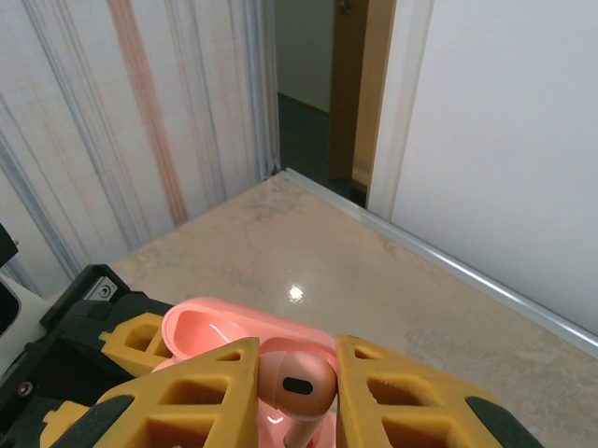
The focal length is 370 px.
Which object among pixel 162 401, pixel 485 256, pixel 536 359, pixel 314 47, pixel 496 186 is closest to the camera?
pixel 162 401

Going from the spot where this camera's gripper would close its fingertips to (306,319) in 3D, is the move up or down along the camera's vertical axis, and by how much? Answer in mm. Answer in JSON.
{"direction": "down", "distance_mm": 115}

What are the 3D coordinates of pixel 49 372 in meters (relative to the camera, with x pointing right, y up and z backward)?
(-0.093, -0.057, -0.137)

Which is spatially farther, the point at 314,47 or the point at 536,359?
the point at 314,47

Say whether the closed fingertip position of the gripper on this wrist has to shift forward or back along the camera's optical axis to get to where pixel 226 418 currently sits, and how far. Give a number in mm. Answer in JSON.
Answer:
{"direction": "back", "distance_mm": 36}

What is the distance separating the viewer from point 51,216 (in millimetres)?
610

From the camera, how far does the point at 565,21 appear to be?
437mm

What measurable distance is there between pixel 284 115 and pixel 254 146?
7.557 ft

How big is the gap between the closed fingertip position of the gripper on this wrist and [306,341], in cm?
1.2

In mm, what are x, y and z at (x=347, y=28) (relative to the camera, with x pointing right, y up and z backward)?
(210, 808, -1529)

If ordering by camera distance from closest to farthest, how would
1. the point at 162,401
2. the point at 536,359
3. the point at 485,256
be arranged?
1. the point at 162,401
2. the point at 536,359
3. the point at 485,256

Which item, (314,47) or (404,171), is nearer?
(404,171)

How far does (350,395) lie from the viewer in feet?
0.213

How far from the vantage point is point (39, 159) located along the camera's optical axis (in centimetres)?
55.9

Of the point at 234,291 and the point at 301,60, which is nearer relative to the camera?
the point at 234,291

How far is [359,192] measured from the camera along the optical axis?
0.850m

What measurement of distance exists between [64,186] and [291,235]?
1.300 feet

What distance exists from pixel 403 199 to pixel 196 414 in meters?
0.749

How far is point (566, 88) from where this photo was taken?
46.6 cm

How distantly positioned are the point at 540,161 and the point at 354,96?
126.4 cm

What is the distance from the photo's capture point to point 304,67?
2.940 meters

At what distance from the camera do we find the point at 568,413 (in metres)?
0.450

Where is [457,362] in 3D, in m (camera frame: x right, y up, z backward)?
(0.221, -0.194, -0.502)

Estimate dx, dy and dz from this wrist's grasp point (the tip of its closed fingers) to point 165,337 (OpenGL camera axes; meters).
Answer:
(-0.042, -0.003, -0.022)

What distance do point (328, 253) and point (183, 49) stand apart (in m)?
0.440

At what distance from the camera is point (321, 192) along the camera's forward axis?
31.76 inches

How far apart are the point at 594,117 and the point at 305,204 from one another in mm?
487
